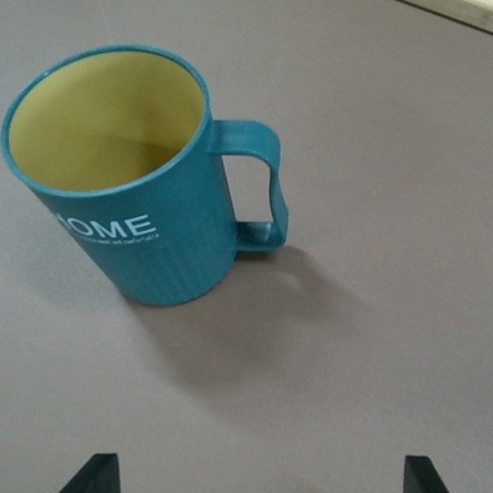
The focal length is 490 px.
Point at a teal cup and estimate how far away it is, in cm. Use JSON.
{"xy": [111, 136], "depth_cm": 24.1}
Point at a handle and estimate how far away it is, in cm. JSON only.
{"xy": [236, 139], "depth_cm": 19.5}
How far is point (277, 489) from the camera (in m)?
0.213
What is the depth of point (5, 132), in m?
0.188
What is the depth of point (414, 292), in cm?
25.2
